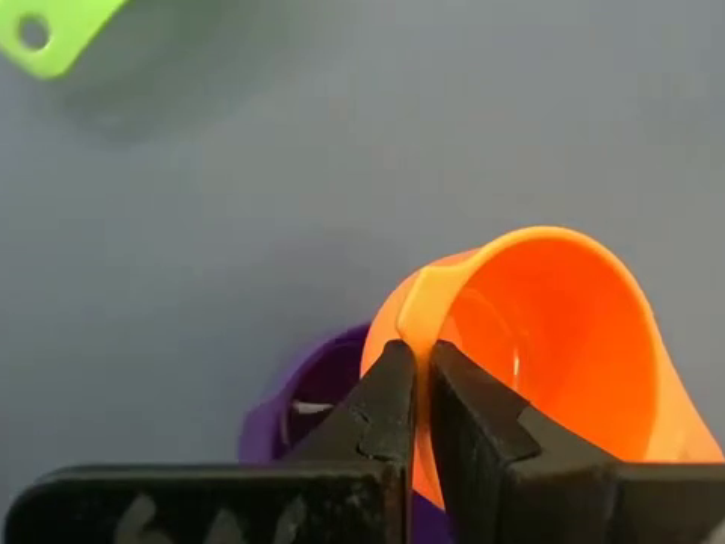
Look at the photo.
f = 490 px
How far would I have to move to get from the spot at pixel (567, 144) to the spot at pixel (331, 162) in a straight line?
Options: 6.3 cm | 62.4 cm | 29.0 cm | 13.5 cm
13.5 cm
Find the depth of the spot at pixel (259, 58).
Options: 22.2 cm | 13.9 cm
22.2 cm
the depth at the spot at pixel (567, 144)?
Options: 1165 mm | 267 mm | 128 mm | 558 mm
267 mm
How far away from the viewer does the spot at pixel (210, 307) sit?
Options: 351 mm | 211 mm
211 mm
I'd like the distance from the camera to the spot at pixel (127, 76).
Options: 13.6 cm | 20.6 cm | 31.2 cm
20.6 cm
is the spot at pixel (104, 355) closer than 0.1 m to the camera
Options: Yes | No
No
